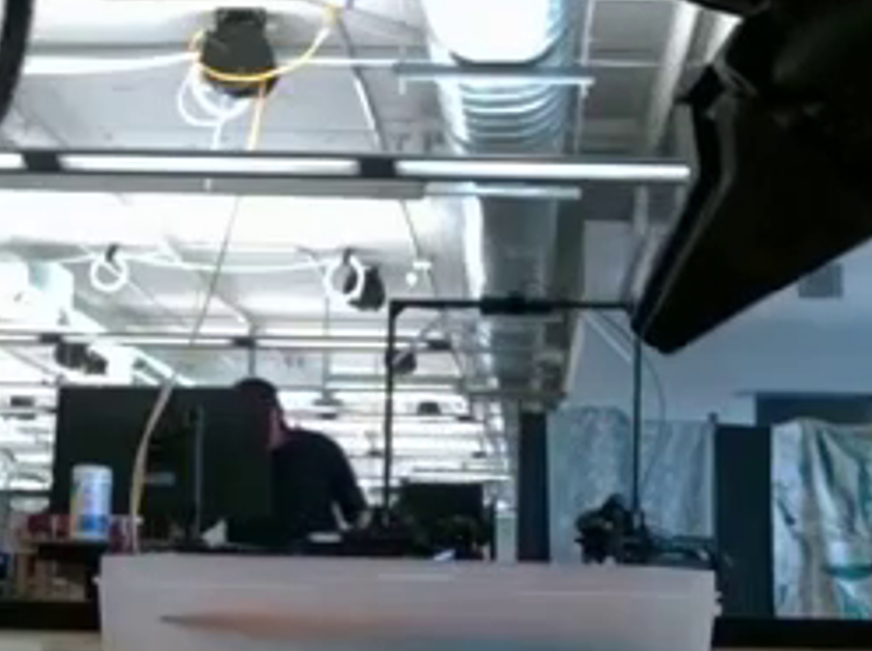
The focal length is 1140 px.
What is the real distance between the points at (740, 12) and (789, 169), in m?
0.066
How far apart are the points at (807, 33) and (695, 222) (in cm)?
9.9
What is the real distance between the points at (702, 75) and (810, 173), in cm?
10.5
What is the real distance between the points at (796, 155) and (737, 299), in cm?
5.0
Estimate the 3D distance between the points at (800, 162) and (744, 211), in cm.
2.8
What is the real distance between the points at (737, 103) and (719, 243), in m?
0.042
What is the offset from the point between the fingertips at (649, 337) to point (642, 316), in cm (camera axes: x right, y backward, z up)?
-0.1, -0.9, 0.8
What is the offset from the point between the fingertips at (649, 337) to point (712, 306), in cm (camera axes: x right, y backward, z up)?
1.7, 2.2, 0.7
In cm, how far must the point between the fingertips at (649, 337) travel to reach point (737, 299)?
3.5
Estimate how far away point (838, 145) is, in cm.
31.7
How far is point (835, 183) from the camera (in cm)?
31.8
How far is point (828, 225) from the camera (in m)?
0.336
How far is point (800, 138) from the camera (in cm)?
31.6
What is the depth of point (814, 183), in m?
0.329
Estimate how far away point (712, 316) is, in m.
0.354
